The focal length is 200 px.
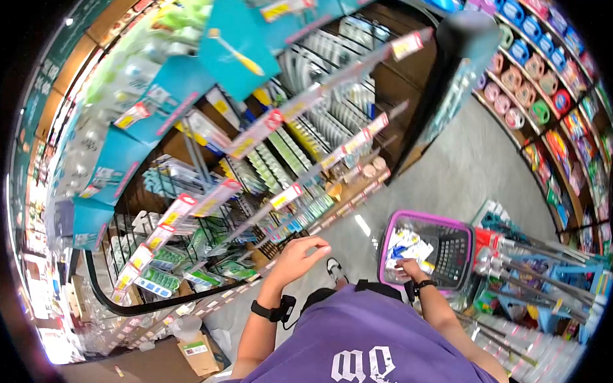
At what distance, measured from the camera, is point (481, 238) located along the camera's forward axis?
3.385ft

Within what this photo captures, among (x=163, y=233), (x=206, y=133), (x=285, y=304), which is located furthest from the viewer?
(x=206, y=133)

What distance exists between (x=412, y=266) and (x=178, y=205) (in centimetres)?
72.1

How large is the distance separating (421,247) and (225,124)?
4.876 feet

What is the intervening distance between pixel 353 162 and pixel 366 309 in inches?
22.61

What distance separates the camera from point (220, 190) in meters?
0.28

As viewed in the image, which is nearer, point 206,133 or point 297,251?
point 297,251

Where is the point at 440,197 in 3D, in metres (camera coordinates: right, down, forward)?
(1.123, 0.041, 1.442)

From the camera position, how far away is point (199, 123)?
1.488 ft

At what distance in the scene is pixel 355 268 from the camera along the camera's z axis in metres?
1.41

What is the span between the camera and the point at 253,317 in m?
0.37

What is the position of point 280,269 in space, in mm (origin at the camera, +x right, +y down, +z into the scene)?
(-56, 162, 402)

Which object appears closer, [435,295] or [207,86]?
[207,86]

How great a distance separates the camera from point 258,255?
3.927 feet

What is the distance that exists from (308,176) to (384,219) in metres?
1.04

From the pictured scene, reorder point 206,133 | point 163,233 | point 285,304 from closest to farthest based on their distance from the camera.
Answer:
point 163,233, point 285,304, point 206,133

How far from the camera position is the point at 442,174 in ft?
4.88

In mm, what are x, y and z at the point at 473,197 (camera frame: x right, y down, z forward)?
(1514, 34, 1390)

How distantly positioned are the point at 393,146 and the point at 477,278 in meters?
1.36

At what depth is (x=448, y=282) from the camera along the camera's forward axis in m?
0.97

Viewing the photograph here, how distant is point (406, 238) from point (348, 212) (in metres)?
0.49

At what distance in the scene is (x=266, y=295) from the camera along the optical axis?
15.31 inches

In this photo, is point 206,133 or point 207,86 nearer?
point 207,86
